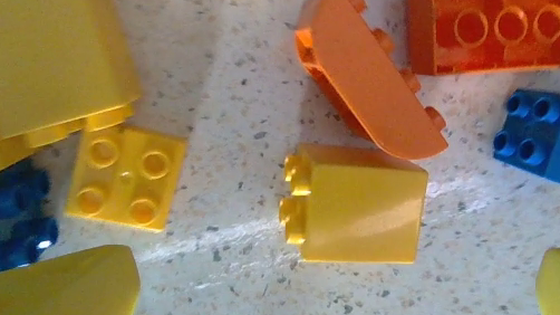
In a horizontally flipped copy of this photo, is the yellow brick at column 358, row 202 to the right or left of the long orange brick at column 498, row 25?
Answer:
Right
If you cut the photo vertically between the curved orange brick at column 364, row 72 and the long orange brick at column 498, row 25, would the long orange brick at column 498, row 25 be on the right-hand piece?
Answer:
Yes
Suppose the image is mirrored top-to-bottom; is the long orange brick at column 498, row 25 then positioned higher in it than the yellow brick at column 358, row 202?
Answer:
No
